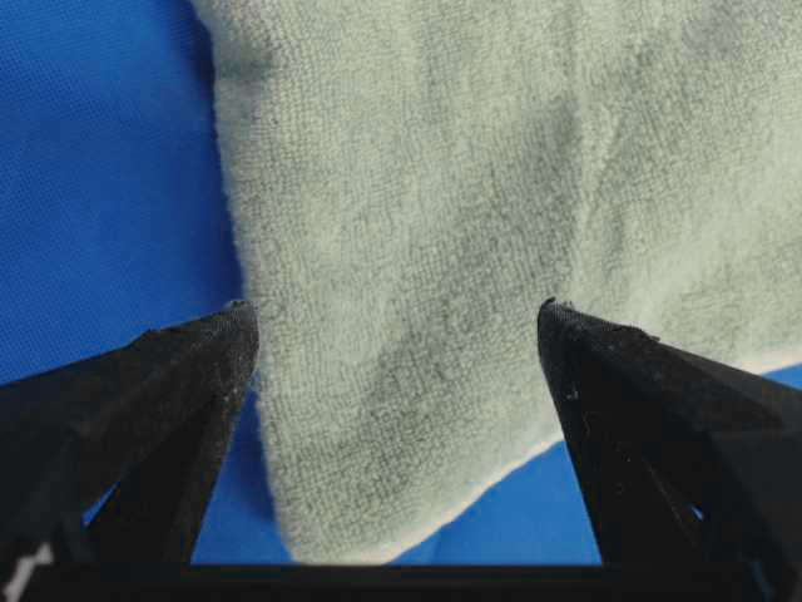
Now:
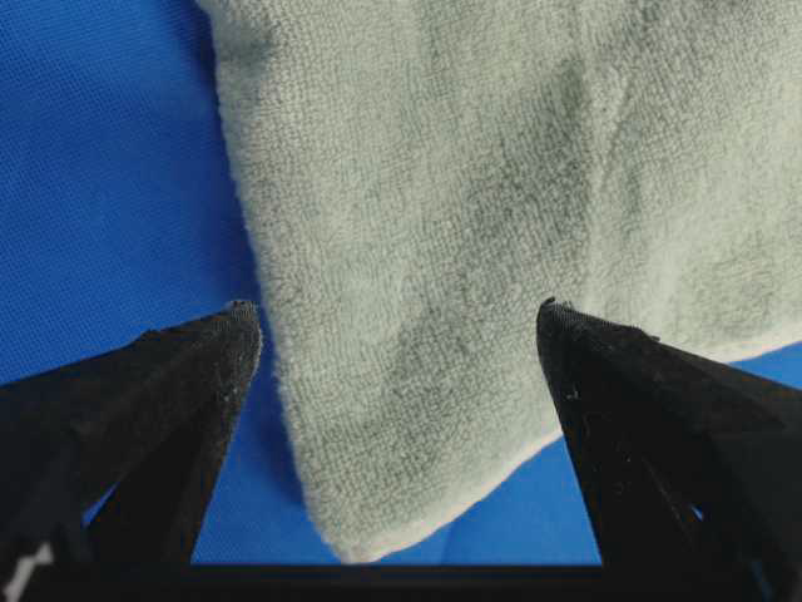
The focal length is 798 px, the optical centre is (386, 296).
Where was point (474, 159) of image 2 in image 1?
[463, 188]
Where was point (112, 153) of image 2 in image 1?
[107, 163]
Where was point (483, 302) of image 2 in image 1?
[463, 330]
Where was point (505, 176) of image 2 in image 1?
[493, 206]
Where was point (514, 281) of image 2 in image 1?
[495, 311]
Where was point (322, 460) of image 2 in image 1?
[295, 478]
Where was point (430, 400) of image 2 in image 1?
[405, 424]
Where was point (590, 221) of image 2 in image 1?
[574, 256]
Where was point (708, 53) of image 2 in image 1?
[698, 97]
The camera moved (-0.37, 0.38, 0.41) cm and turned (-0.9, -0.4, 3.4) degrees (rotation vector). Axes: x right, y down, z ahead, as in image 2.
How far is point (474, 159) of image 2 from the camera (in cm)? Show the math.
Match in image 1: (463, 188)
Lens distortion: small
With the camera's turn undone = (463, 188) rotated by (0.9, 0.4, -3.4) degrees = (462, 171)
Shift in x = 462 - 474 = -12 px
Pixels from centre = 462 - 386 = 76 px
Depth = (focal length * move right - pixels from centre * move ahead) / shift = (798 * (-0.37) - 76 * 0.41) / (-12) = (-295.26 - 31.16) / (-12) = -326.42 / (-12) = 27.2 cm
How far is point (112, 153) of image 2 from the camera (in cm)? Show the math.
Match in image 1: (107, 163)
Lens distortion: small
With the camera's turn undone = (107, 163) rotated by (0.9, 0.4, -3.4) degrees = (105, 167)
Shift in y = 167 - 153 = 14 px
Pixels from centre = 167 - 296 = -129 px
Depth = (focal length * move down - pixels from centre * move ahead) / shift = (798 * 0.38 - (-129) * 0.41) / 14 = (303.24 - (-52.89)) / 14 = 356.13 / 14 = 25.4 cm
